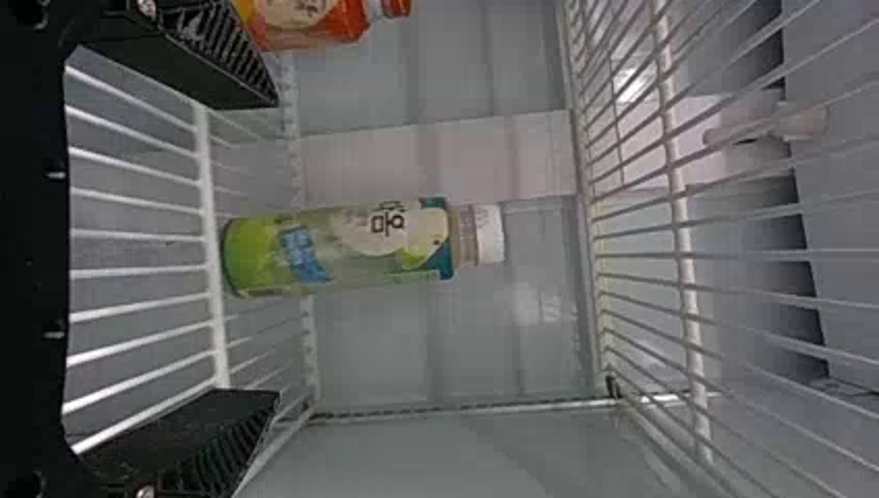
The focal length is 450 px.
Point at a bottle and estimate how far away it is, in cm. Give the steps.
Pixel: (392, 243)
Edges: (222, 260), (503, 231)
Size in the image = √((503 - 222)² + (260 - 231)²) = 282 px
Physical size ≈ 17.6 cm
Depth = focal length × physical size / size in the image = 450 × 17.6 / 282 = 28.1 cm
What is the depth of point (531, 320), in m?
0.454
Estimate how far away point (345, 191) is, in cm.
44.4
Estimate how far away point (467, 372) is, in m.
0.455
